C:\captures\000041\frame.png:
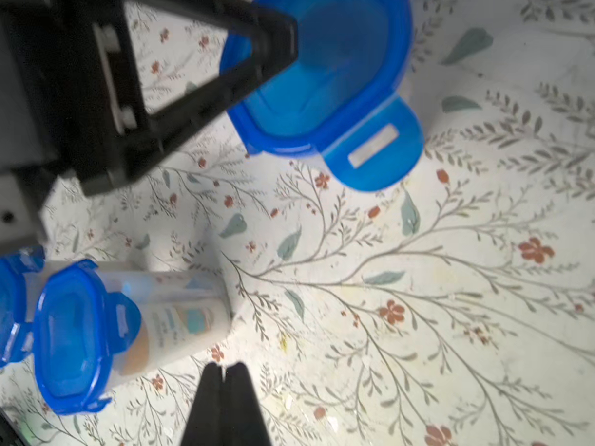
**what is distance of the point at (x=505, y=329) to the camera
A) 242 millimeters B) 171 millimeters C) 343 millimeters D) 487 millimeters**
A

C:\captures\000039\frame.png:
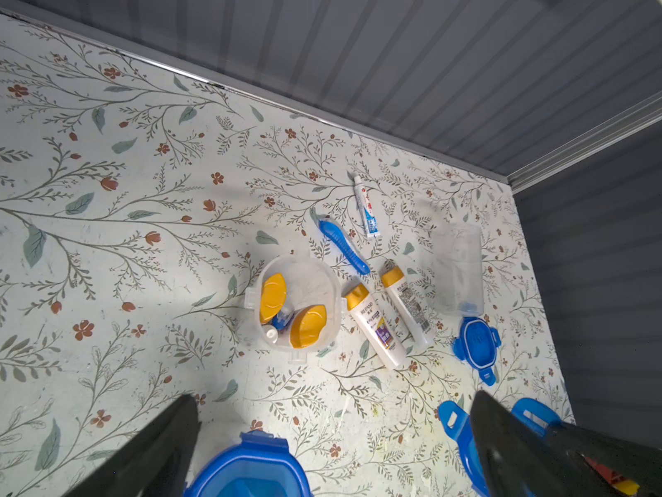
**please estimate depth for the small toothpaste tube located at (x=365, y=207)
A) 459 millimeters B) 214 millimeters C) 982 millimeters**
A

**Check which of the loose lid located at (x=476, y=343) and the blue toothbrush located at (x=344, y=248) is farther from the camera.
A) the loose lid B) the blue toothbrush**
A

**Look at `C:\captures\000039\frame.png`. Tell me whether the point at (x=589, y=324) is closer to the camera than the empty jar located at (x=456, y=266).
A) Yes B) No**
B

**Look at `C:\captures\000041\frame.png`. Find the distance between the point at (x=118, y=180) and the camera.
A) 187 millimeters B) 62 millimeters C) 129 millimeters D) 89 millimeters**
D

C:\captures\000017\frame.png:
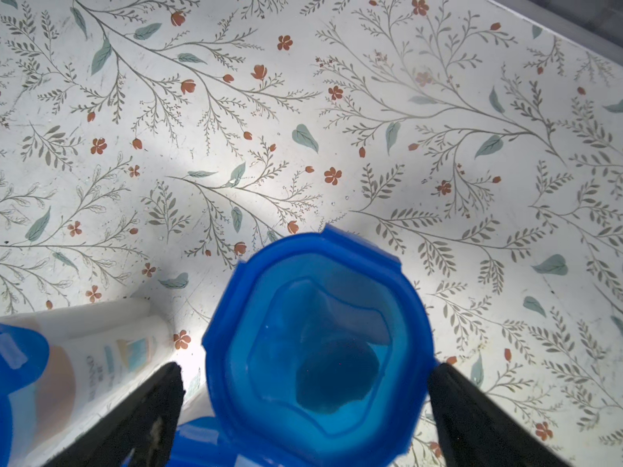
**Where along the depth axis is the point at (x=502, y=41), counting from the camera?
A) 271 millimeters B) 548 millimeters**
A

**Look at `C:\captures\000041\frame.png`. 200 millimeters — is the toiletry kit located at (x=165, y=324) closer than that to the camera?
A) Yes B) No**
B

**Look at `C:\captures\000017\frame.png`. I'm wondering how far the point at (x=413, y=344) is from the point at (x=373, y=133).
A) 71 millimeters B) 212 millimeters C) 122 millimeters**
B

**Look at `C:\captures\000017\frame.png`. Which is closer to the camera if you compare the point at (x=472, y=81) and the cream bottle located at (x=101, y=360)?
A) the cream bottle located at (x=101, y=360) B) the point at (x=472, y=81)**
A

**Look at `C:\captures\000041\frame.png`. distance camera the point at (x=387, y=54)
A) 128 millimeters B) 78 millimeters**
A

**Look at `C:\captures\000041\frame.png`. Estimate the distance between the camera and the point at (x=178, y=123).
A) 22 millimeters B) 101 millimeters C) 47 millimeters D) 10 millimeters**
B

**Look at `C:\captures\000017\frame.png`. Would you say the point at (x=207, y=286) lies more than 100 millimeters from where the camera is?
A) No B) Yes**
B

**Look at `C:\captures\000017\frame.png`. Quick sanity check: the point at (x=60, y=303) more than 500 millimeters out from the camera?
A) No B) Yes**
A

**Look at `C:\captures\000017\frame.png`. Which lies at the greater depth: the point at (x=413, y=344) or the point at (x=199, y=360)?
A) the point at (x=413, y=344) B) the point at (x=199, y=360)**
B

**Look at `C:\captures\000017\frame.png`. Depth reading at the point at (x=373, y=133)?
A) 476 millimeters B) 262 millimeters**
B

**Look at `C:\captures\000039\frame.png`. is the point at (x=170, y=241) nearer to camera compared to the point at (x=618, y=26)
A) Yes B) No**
A

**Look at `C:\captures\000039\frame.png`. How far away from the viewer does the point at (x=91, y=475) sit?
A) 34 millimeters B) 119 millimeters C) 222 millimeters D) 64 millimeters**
D

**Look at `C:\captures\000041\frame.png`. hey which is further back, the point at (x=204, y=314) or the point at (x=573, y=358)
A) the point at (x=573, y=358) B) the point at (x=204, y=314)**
B

